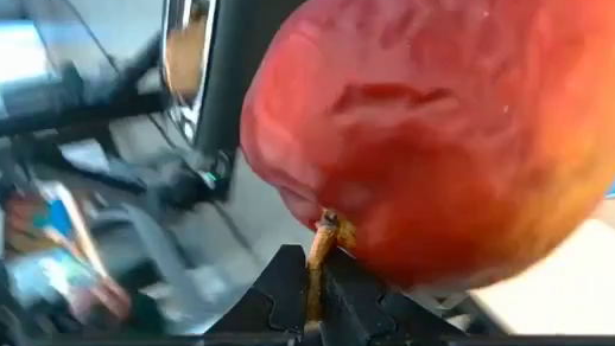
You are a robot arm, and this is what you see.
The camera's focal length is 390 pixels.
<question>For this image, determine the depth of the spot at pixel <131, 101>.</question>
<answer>507 mm</answer>
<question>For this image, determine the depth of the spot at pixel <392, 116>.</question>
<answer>82 mm</answer>
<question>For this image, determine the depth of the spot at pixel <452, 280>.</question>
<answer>90 mm</answer>
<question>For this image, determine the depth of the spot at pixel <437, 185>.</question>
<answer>83 mm</answer>
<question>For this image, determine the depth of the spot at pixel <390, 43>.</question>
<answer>82 mm</answer>
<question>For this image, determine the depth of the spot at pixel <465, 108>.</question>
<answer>81 mm</answer>
